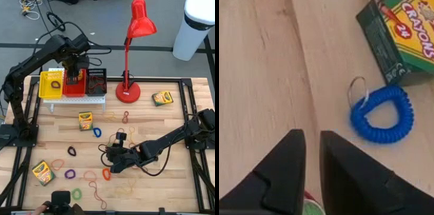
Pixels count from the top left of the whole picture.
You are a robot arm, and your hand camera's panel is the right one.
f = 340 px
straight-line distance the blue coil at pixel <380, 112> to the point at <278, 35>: 9.8 cm
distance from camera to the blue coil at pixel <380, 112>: 27.0 cm
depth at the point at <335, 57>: 27.3 cm
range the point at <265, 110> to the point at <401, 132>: 10.4 cm
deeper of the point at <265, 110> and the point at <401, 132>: The point at <401, 132>
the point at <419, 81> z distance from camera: 29.2 cm
